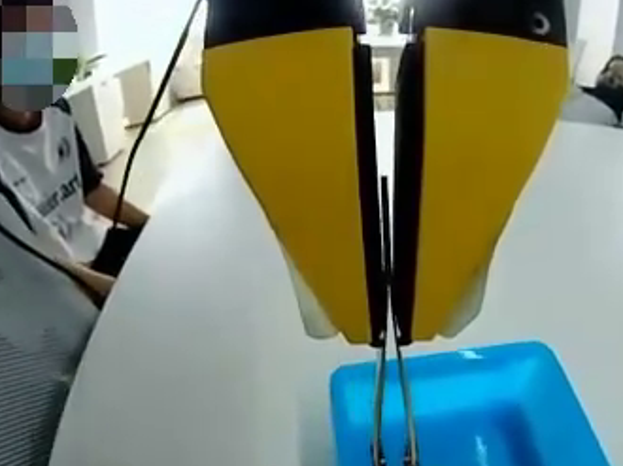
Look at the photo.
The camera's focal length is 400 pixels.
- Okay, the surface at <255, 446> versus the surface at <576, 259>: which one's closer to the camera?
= surface at <255, 446>
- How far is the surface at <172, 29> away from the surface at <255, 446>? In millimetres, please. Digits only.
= 4508
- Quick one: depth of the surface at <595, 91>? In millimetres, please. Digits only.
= 1764
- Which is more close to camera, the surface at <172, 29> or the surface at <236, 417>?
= surface at <236, 417>
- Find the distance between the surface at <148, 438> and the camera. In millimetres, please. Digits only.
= 218
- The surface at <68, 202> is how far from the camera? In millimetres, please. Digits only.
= 781
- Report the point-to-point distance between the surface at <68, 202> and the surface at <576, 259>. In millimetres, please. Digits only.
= 932
